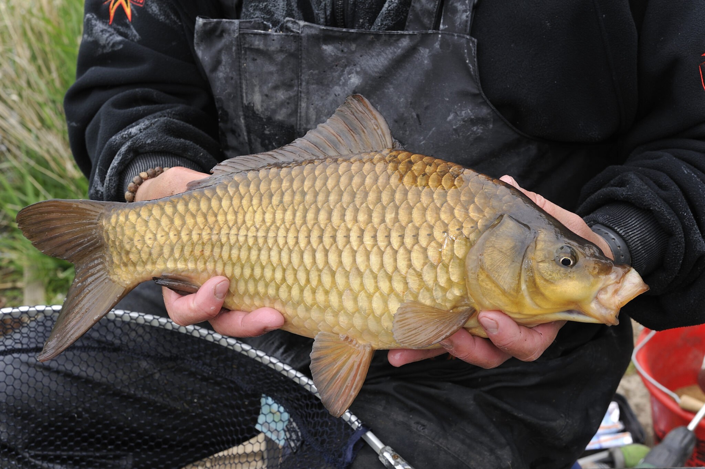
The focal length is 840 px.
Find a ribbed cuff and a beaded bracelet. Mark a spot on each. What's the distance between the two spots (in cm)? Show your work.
Ribbed cuff: pixel (153, 162), depth ≈ 75.7 cm
Beaded bracelet: pixel (141, 180), depth ≈ 73.5 cm
Difference in the image plane ≈ 1.8 cm
Depth difference = 75.7 − 73.5 = 2.2 cm
Distance = √(difference in the image plane² + depth difference²) = √(1.8² + 2.2²) = 2.8 cm
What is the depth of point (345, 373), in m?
0.58
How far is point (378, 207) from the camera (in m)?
0.57
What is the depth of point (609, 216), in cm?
66.2
